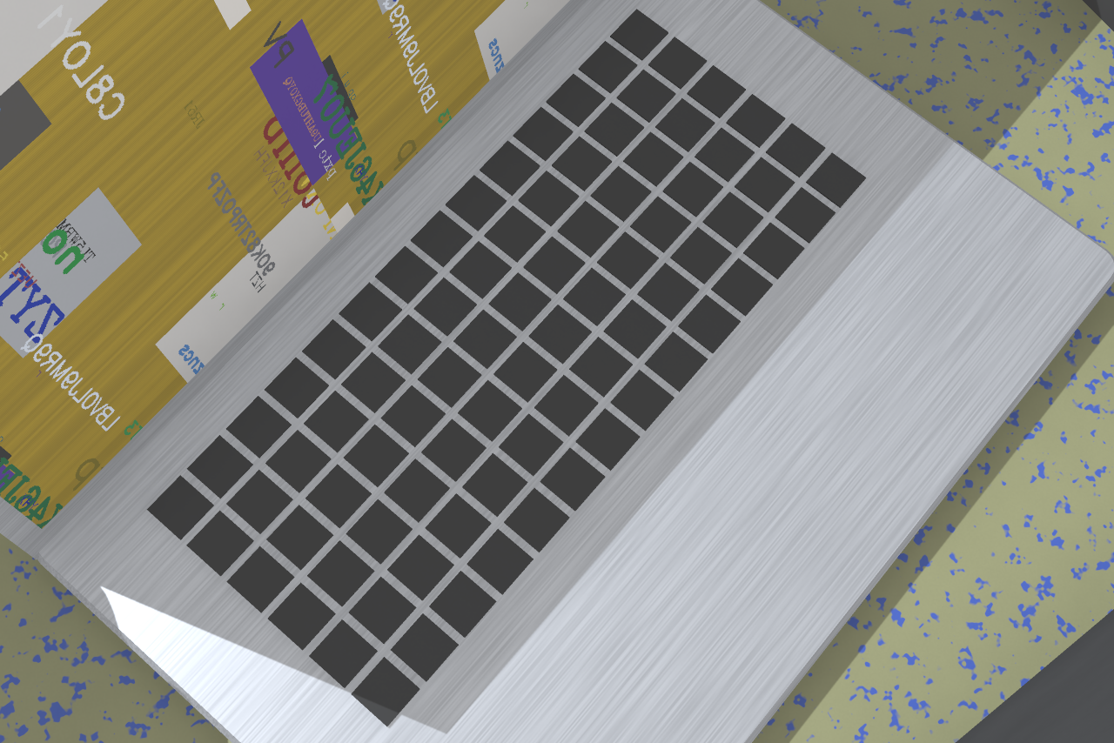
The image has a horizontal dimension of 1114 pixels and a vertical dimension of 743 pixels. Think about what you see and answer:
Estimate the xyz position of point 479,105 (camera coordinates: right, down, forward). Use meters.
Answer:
(-0.029, -0.100, 0.547)

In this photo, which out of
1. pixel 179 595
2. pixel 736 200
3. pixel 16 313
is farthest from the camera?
pixel 736 200

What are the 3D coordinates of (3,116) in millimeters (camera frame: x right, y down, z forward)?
(-145, -67, 379)

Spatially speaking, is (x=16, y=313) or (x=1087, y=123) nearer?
(x=16, y=313)

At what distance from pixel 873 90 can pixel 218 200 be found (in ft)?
0.83

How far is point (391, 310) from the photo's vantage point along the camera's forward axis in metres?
0.52

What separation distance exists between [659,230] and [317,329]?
0.13m

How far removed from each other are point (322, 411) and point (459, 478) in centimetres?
5.4

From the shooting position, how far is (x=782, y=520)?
497 millimetres

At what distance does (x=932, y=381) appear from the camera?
51.5cm

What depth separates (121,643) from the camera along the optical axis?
19.35 inches

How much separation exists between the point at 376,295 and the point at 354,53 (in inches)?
3.54

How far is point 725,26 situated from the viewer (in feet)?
1.84

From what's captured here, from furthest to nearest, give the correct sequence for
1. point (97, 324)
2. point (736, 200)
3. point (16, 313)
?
1. point (736, 200)
2. point (97, 324)
3. point (16, 313)

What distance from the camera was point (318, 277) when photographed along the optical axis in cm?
52.4

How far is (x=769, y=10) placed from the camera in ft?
1.85

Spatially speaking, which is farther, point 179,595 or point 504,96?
point 504,96

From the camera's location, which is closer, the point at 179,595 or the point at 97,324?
the point at 97,324

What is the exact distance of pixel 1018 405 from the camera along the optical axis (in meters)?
0.53

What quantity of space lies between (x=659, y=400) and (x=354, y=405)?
107mm

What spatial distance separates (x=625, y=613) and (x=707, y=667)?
0.106 feet

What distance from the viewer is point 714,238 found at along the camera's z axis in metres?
0.53

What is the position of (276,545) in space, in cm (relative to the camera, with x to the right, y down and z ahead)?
(-9.5, 5.9, 49.0)
